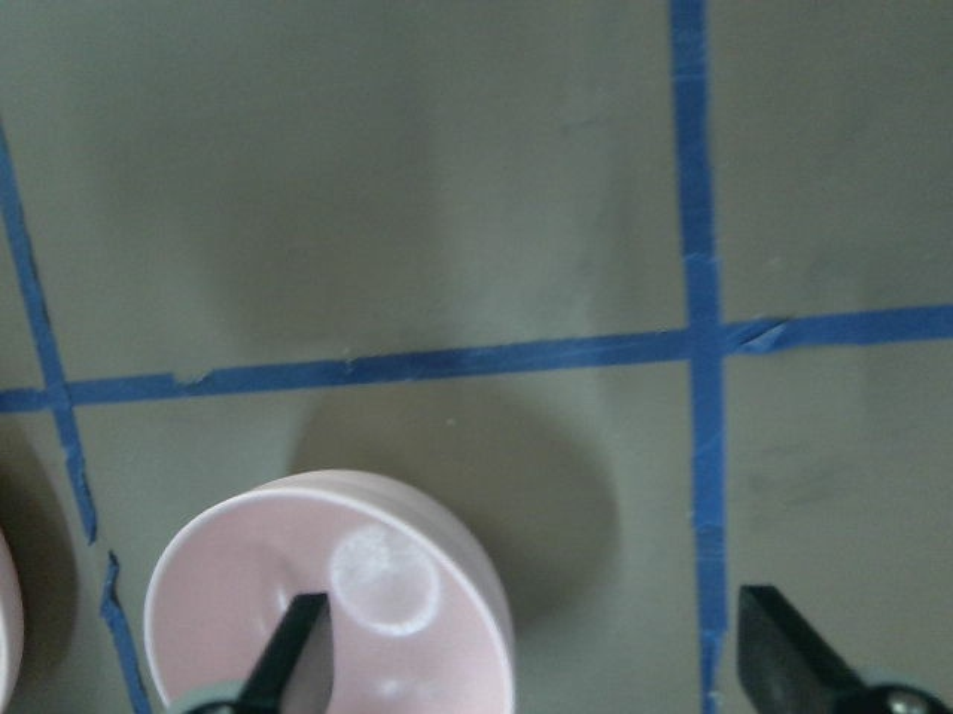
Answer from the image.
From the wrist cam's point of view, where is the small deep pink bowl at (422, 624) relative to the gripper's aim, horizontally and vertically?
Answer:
left by 34 millimeters; down by 50 millimeters
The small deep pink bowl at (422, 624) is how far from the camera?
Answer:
256 millimeters
